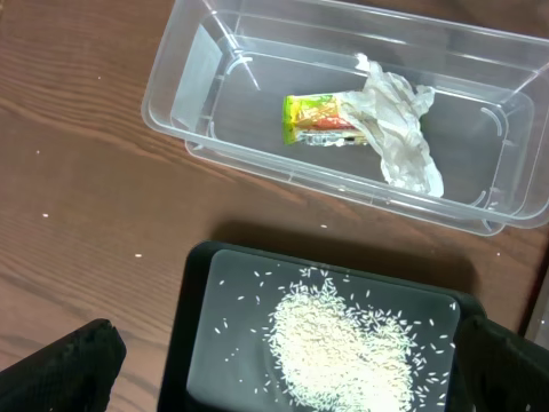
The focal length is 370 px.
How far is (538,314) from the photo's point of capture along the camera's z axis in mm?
324

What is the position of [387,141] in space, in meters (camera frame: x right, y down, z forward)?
(0.098, -0.056, 0.321)

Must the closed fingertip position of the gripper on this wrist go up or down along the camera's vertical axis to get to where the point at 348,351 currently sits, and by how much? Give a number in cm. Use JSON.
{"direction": "down", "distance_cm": 10.6}

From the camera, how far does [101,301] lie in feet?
1.374

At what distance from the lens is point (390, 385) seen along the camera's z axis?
13.55 inches

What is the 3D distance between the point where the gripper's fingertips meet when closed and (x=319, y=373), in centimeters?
29.6

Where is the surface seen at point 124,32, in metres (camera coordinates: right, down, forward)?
(-0.180, -0.207, 0.446)

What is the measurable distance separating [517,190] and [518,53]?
113 mm

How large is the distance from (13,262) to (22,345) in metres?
0.097

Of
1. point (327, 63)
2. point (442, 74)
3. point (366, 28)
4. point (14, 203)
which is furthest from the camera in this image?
point (14, 203)

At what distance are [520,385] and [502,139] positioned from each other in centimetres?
33.5

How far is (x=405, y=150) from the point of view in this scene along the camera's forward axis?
0.319 m

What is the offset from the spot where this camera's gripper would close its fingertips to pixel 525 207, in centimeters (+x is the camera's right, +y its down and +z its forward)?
(17.8, -3.3, 16.3)

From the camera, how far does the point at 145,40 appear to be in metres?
0.439

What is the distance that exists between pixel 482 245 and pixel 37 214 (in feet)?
1.608

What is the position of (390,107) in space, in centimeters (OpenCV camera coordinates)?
(10.0, -8.5, 31.6)

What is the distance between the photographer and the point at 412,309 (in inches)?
13.65

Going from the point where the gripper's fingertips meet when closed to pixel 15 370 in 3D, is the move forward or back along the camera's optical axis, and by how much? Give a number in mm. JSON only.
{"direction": "back", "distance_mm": 29}

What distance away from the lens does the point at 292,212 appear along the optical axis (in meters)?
0.383

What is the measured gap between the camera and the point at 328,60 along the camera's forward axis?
382 mm

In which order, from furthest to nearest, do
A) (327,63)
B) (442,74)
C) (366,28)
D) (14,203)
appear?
(14,203) → (327,63) → (442,74) → (366,28)

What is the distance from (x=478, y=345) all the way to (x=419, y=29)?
272 millimetres

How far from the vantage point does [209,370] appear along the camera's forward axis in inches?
15.06

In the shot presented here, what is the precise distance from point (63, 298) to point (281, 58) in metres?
0.364

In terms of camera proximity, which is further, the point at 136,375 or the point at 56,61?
the point at 56,61

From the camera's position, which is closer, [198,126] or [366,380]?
[366,380]

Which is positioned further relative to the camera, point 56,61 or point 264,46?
point 56,61
